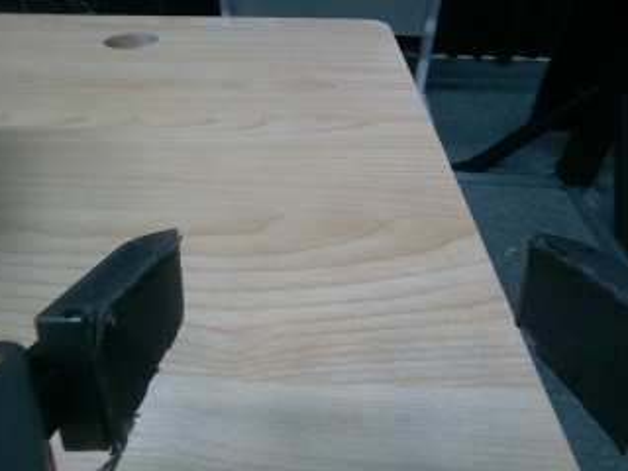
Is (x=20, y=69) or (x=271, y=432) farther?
(x=20, y=69)

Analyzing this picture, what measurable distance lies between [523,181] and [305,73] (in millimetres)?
1179

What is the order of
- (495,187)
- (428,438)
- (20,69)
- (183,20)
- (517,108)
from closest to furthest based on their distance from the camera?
(428,438) → (20,69) → (183,20) → (495,187) → (517,108)

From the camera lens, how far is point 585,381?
0.252 feet

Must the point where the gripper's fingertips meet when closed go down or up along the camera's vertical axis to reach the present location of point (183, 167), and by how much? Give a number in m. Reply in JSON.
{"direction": "up", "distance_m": 0.044}

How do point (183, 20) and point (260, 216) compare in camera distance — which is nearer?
point (260, 216)

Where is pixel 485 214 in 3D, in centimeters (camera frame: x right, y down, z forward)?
(47.7, -5.7, 119.3)

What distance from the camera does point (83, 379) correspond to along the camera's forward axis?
0.205 ft

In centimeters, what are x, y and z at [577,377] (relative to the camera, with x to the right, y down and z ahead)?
(4.8, 2.6, 7.8)

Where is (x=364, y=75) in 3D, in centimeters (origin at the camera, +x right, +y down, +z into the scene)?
(4.0, -12.8, 34.0)

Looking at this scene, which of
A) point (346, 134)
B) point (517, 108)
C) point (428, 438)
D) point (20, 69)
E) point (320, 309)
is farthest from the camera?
point (517, 108)

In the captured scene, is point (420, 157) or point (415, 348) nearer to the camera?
point (415, 348)

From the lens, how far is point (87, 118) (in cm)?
27.7

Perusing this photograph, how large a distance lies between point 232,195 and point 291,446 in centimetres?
12.7

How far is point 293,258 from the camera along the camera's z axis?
181 millimetres

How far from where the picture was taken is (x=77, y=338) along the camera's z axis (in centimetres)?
6.0

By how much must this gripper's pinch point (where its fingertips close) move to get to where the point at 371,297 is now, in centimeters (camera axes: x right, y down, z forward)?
(1.5, 1.7, 5.3)

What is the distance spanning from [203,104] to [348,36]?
19.5cm

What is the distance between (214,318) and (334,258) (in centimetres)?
5.6

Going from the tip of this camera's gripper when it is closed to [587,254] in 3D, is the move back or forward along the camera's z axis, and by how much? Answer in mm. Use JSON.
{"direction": "back", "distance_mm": 30}

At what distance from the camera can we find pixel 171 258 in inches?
3.37

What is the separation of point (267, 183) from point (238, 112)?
0.087 m

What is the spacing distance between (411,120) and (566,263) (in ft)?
0.706

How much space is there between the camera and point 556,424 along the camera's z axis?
5.07 inches

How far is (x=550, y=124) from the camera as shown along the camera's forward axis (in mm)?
1231

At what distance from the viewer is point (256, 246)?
18.6 centimetres

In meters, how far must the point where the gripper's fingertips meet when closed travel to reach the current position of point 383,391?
0.051
